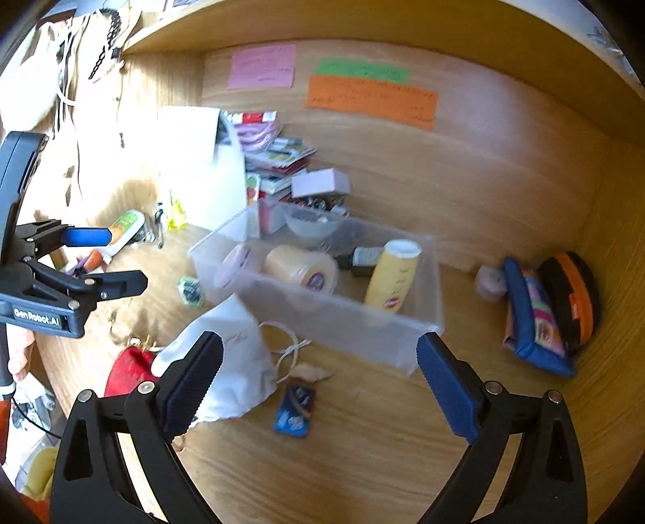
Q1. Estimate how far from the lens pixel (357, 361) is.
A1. 0.242 m

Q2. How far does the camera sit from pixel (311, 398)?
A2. 0.199 m

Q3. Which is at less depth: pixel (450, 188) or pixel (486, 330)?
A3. pixel (486, 330)

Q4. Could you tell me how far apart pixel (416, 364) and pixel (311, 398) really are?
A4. 0.106 m

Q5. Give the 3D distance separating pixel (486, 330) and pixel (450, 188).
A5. 0.220 m

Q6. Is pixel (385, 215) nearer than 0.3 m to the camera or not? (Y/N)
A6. N

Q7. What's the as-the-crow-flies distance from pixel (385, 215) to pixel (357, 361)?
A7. 0.259 m

